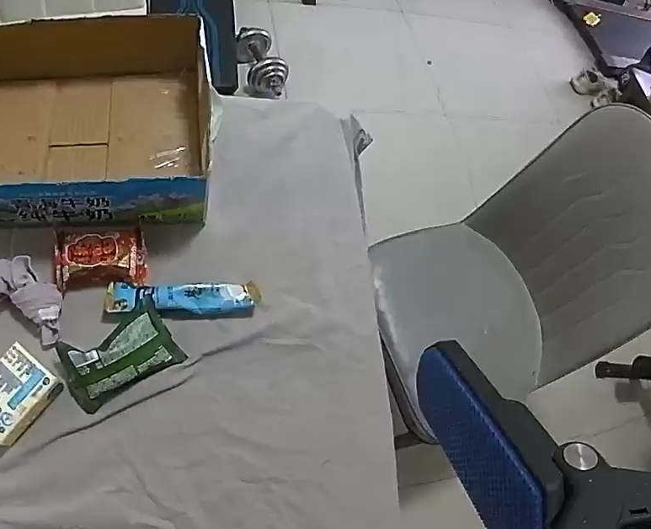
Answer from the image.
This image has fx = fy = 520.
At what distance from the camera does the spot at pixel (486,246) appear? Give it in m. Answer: Approximately 1.034 meters.
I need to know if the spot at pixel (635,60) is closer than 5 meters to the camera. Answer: yes
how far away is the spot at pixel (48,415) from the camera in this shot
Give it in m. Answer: About 0.457 meters from the camera.
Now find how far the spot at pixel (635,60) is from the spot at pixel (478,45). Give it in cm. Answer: Close to 104.7 centimeters.
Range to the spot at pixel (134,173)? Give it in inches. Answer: Somewhere near 23.1 inches.
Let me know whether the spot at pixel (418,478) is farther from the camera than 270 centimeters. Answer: no
